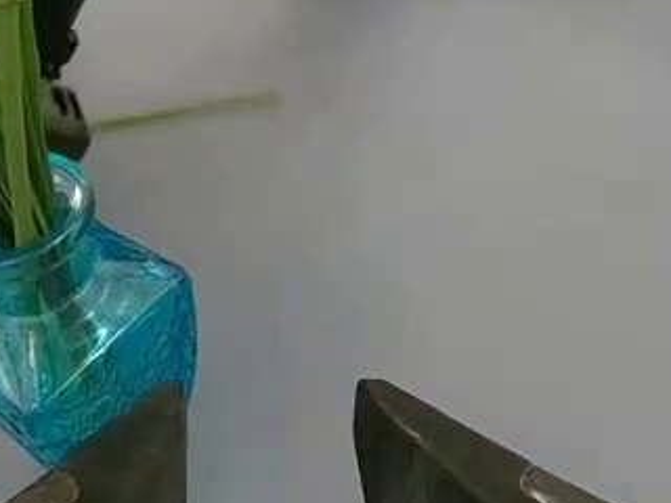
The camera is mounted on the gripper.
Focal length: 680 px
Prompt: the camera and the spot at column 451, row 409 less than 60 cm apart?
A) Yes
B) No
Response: A)

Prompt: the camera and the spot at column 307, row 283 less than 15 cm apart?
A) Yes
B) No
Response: B)

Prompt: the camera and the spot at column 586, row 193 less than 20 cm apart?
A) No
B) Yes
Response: A)

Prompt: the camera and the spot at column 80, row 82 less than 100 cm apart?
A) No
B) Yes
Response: B)

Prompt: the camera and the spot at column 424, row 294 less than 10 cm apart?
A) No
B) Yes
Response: A)

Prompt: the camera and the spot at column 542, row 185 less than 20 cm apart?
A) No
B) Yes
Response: A)

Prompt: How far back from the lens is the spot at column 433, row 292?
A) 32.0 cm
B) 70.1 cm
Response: A)

